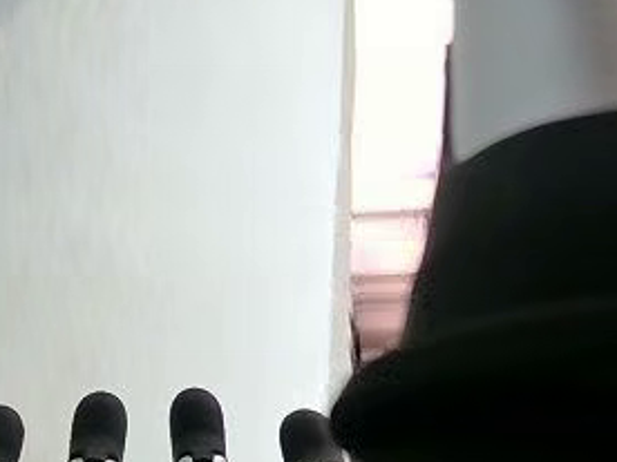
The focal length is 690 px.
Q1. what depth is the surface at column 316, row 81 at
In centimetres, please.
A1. 66.9

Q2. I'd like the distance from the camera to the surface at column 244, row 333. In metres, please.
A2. 0.490

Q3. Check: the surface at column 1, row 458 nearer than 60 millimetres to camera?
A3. nope

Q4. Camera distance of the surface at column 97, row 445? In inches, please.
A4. 5.1

